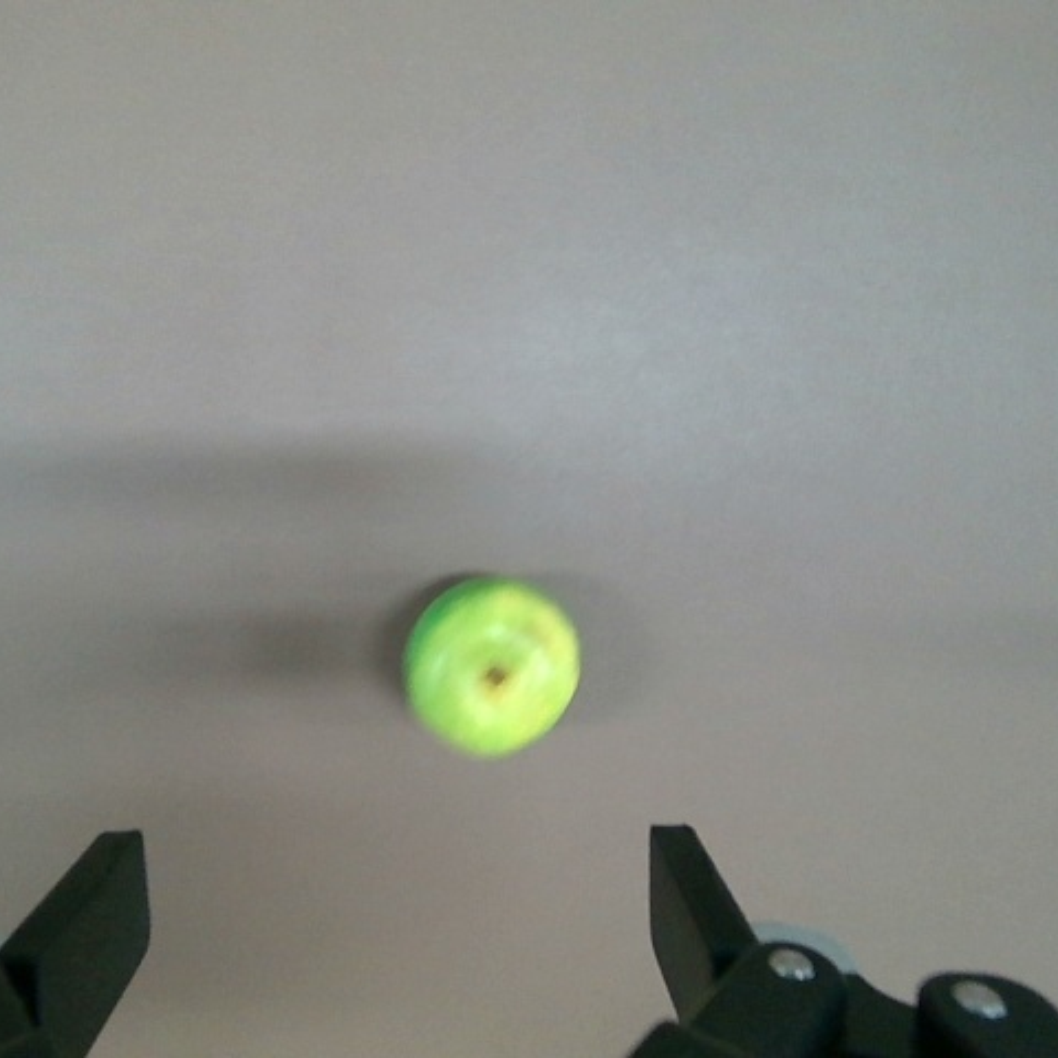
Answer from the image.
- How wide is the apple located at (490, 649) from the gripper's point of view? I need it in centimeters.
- Probably around 8.3 centimeters.
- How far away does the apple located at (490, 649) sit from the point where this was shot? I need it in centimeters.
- Maybe 38.2 centimeters.
